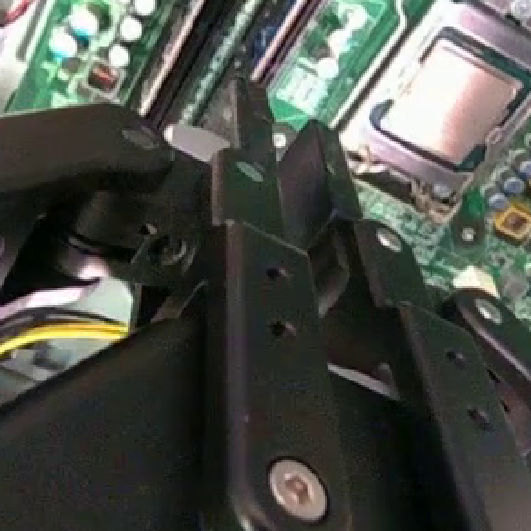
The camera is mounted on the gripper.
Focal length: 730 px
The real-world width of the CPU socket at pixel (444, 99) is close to 5.8 centimeters.
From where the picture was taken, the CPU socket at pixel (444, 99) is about 21.7 centimeters away.
